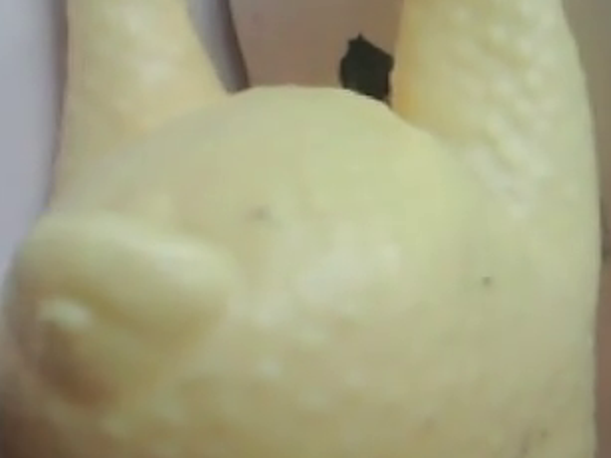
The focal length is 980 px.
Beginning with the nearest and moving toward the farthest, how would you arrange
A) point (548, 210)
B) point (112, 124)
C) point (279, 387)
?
point (279, 387) < point (548, 210) < point (112, 124)

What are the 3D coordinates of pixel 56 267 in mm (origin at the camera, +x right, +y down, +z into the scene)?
(-26, 4, 105)

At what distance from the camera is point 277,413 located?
10.5 centimetres

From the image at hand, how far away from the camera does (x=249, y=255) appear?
4.24 inches

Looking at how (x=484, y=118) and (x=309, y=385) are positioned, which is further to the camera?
(x=484, y=118)

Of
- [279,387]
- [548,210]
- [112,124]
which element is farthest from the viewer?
[112,124]

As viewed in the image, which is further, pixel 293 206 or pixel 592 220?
pixel 592 220

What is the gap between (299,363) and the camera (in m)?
0.106

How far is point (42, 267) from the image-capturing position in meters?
0.106

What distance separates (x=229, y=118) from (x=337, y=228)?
0.083 ft

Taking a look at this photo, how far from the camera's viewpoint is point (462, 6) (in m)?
0.140

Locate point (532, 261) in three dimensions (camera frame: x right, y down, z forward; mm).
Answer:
(30, 4, 127)

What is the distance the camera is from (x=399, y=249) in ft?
0.375

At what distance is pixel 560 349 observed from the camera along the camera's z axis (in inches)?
5.02

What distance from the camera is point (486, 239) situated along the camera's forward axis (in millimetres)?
123

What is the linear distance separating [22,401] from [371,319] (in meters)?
0.041

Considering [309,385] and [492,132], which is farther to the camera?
[492,132]

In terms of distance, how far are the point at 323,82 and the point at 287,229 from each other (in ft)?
0.266

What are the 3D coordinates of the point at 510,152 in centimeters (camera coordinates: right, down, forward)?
(2.8, -1.1, 13.3)

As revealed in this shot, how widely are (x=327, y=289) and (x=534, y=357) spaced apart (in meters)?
0.031

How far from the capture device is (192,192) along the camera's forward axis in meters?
0.112
